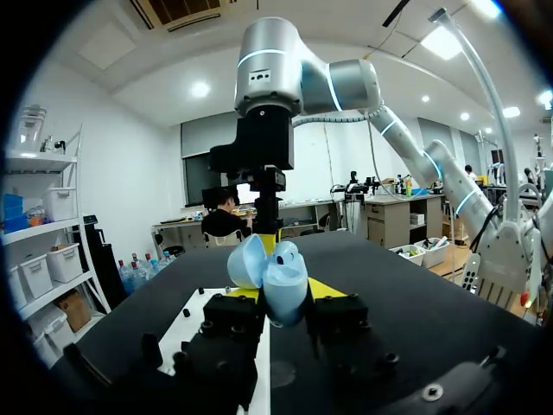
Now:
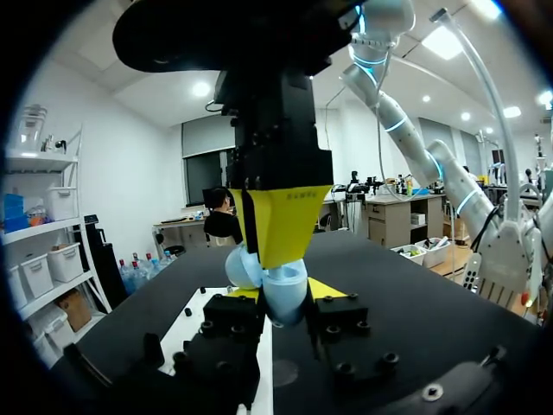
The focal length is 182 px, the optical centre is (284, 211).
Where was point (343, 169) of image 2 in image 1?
[342, 169]
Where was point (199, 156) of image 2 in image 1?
[198, 157]
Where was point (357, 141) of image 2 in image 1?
[356, 141]
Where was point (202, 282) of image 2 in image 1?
[201, 282]
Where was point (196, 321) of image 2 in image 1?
[195, 321]
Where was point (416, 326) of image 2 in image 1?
[415, 326]
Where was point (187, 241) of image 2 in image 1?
[186, 242]
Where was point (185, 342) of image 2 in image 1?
[183, 343]
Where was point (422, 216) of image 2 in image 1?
[422, 216]
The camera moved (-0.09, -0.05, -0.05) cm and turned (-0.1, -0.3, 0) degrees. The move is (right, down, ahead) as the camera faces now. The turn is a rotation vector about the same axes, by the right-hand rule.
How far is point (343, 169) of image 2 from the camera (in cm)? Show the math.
In image 1: (342, 169)
Lens distortion: small
Without the rotation = (342, 169) rotated by (0.1, 0.3, 0) degrees = (343, 169)
Shift in x = 343 - 343 = 0 px, too small to triangulate
Depth: about 289.8 cm
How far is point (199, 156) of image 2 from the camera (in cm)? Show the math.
In image 1: (198, 157)
Lens distortion: too large to triangulate
Depth: about 298.6 cm
